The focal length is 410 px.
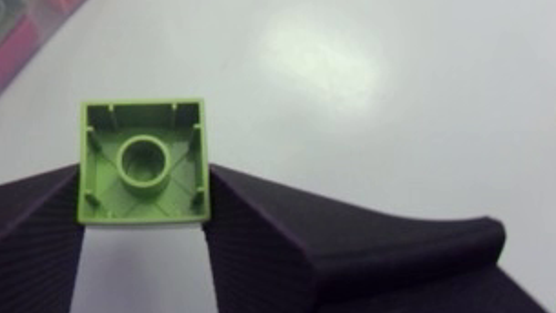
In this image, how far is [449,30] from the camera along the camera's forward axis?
220 millimetres

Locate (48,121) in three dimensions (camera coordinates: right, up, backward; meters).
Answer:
(-0.096, 0.013, -0.155)

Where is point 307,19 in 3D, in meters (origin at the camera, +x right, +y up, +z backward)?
(0.017, 0.067, -0.200)

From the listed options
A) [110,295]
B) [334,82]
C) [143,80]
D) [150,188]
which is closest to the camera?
[150,188]

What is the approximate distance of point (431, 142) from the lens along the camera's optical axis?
195 mm

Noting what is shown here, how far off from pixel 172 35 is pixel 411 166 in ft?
0.420

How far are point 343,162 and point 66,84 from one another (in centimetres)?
12.7

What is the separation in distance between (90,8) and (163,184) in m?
0.123

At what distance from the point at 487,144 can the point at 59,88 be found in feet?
0.707

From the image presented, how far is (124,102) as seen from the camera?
3.85 inches

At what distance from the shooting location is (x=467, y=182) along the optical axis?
19.4cm

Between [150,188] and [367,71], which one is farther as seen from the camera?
[367,71]

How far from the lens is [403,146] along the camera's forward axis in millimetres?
191

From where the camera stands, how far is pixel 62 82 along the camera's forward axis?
0.530ft

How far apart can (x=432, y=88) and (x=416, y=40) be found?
2.8 centimetres

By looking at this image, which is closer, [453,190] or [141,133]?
[141,133]

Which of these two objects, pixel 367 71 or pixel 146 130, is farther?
pixel 367 71

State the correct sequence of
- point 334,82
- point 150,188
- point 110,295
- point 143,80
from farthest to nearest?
point 334,82, point 143,80, point 110,295, point 150,188

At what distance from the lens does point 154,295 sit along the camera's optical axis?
5.83 inches

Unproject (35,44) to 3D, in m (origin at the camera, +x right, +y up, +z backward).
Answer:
(-0.105, 0.047, -0.152)

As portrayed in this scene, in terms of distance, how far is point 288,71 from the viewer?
0.617 ft

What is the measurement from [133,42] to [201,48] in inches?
1.24

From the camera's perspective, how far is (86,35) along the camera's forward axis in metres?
0.170
